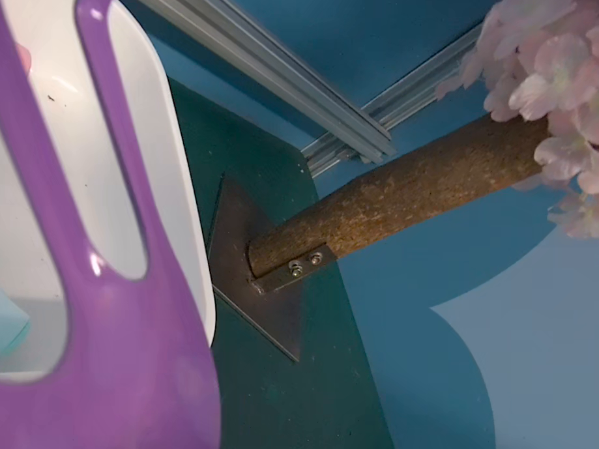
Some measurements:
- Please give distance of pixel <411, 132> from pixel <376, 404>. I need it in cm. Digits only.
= 32
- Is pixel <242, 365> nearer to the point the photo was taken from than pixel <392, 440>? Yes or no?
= Yes.
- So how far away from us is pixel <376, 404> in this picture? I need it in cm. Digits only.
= 53
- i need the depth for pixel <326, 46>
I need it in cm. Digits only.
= 53
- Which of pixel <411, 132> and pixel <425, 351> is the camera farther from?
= pixel <411, 132>
